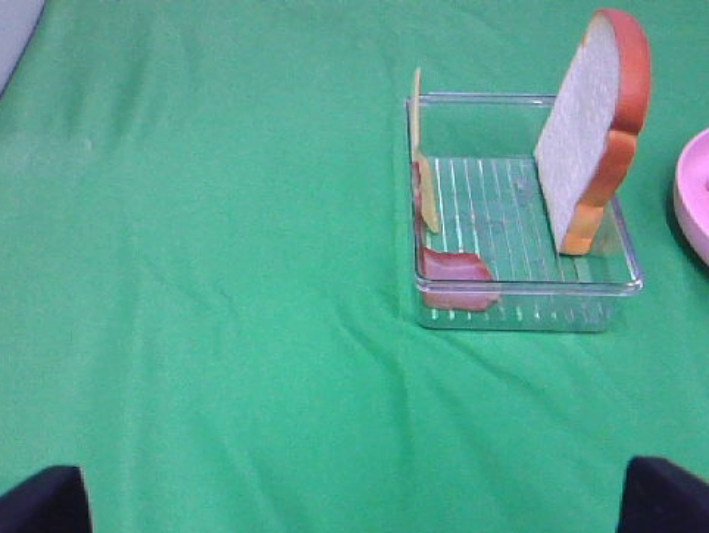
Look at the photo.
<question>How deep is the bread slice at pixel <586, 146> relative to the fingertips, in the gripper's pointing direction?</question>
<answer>369 millimetres</answer>
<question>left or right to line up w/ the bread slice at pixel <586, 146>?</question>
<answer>right</answer>
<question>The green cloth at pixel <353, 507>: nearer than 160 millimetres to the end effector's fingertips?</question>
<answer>no</answer>
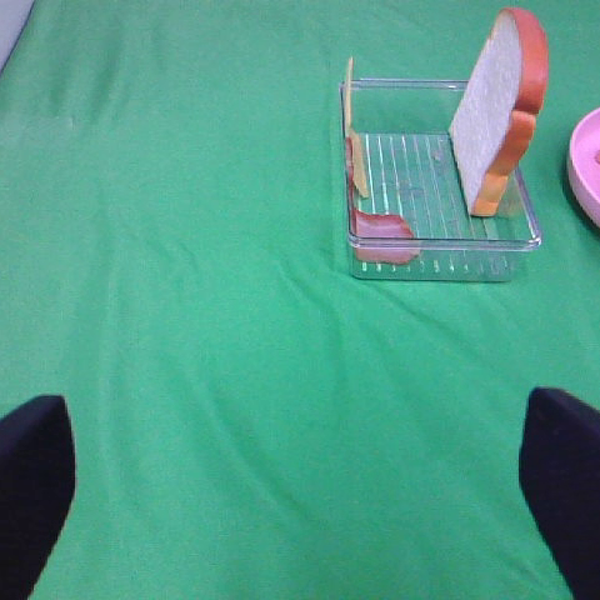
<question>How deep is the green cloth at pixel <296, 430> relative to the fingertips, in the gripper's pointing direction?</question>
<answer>222 millimetres</answer>
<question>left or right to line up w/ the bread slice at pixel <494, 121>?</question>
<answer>right</answer>
